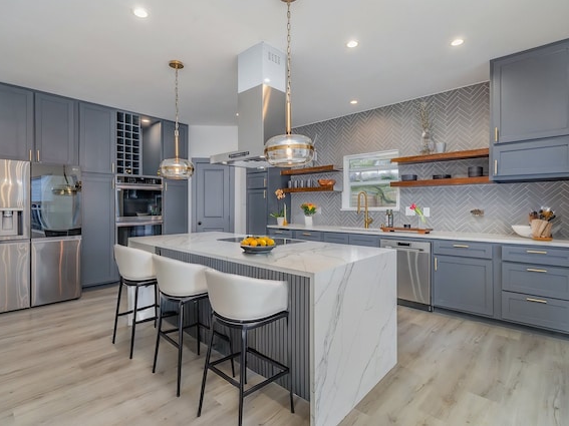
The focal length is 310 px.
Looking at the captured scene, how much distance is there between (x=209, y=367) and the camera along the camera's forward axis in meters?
1.92

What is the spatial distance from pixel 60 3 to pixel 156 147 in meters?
3.15

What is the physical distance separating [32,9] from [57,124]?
2222mm

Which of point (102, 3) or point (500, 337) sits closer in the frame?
point (102, 3)

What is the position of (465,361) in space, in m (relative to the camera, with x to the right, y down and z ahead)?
(1.46, 1.21, 2.55)

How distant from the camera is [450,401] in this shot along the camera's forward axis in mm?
2036

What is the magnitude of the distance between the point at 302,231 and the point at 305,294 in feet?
9.69

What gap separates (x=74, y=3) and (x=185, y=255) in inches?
85.8

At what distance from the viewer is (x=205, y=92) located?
4176 millimetres

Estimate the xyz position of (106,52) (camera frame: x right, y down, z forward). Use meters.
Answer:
(-1.76, -1.59, 3.06)

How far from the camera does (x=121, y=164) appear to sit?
498 cm

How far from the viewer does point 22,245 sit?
3760 mm

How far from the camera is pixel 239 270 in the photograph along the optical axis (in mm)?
2459

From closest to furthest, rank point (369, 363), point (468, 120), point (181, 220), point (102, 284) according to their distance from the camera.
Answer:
point (369, 363)
point (468, 120)
point (102, 284)
point (181, 220)

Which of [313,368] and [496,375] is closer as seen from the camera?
[313,368]

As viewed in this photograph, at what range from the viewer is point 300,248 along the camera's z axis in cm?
258

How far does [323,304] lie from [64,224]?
12.9 ft

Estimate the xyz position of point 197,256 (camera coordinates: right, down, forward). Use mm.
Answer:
(-807, 399, 2859)

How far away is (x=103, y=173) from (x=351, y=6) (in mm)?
4133

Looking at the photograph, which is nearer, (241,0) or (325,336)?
(325,336)

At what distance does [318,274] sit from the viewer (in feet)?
5.50

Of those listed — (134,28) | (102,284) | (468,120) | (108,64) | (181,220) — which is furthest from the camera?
(181,220)

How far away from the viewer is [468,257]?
341 cm
